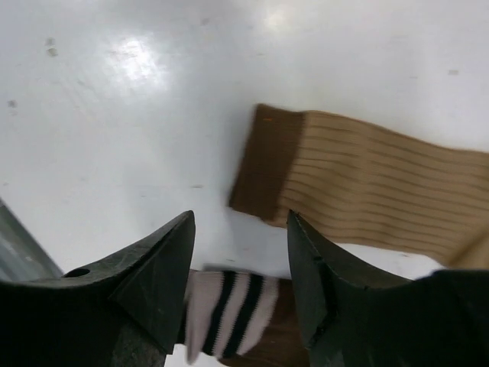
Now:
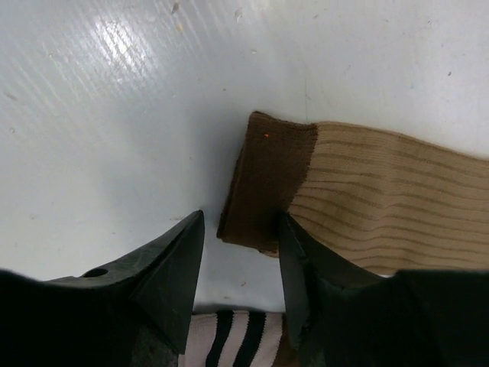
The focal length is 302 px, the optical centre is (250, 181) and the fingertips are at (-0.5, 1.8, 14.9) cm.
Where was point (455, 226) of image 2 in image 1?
[425, 204]
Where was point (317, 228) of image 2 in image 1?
[309, 200]
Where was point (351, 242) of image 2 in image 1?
[337, 212]
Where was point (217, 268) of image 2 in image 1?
[226, 232]
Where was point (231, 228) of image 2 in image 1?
[239, 198]
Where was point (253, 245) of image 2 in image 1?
[256, 214]
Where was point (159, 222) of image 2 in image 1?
[181, 188]
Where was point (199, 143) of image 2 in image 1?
[217, 124]
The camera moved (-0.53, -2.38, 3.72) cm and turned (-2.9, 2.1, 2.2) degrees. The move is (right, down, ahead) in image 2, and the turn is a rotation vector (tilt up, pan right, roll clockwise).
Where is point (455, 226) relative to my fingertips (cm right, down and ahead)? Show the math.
In image 1: (425, 204)
Lens distortion: small
With the camera's turn undone = (425, 204) rotated by (2.9, -2.1, -2.2) degrees = (411, 182)
Shift in x = 411 − 455 = -44 px
Pixels from centre = 411 − 250 = 161 px
Depth = (focal length × move right − pixels from centre × move ahead) ÷ shift = (302 × (-0.53) − 161 × 3.72) ÷ (-44) = (-160.06 − 598.92) ÷ (-44) = -758.98 ÷ (-44) = 17.2 cm
Right of the camera ≈ 11.9 cm
Down from the camera ≈ 2.6 cm
Offset = (right, down, depth) − fingertips = (11.9, 2.6, 17.2) − (-0.5, 1.8, 14.9) = (12.4, 0.8, 2.3) cm
Between the fingers? no
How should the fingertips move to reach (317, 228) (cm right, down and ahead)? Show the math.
In image 1: (309, 200)
Lens distortion: small
With the camera's turn undone = (309, 200) rotated by (2.9, -2.1, -2.2) degrees = (298, 183)
Shift in y = 183 − 228 = -45 px
Pixels from centre = 183 − 181 = 2 px
Depth = (focal length × move down − pixels from centre × move ahead) ÷ shift = (302 × (-2.38) − 2 × 3.72) ÷ (-45) = (-718.76 − 7.44) ÷ (-45) = -726.2 ÷ (-45) = 16.1 cm
Right of the camera = (x − centre x) × depth ÷ focal length = (317 − 250) × 16.1 ÷ 302 = 3.6 cm
Down from the camera = (y − centre y) × depth ÷ focal length = (228 − 181) × 16.1 ÷ 302 = 2.5 cm
Offset = (right, down, depth) − fingertips = (3.6, 2.5, 16.1) − (-0.5, 1.8, 14.9) = (4.1, 0.7, 1.2) cm
Between the fingers? maybe
